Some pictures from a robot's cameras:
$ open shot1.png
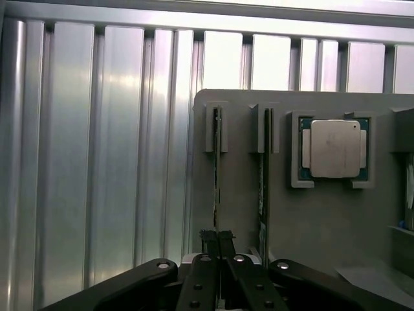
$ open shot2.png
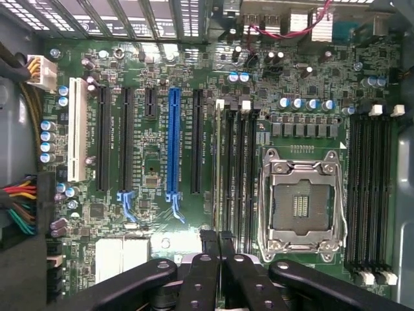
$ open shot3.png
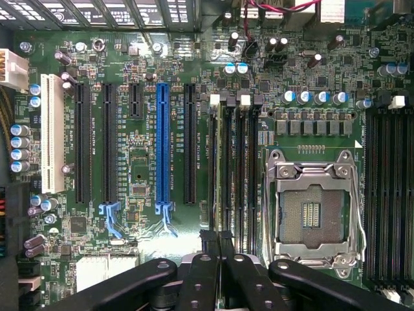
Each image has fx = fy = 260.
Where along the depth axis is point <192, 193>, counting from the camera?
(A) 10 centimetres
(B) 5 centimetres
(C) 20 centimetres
C
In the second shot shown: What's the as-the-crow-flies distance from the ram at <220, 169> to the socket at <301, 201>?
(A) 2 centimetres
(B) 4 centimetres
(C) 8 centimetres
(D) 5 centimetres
C
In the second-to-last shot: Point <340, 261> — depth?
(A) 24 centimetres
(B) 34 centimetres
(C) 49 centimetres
A
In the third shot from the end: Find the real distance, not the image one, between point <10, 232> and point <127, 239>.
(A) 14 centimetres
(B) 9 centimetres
B
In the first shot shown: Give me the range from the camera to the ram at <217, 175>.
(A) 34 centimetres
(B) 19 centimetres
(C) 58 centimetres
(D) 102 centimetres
B
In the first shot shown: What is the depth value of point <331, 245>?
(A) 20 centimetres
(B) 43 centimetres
A
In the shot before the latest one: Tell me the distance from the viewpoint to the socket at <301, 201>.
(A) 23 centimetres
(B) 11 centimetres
A
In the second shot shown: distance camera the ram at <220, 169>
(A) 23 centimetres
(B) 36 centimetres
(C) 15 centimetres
A
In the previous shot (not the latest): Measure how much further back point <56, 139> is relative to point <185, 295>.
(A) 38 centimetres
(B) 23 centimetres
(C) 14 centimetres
C
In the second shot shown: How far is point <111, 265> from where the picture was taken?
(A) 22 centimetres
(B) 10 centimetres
A
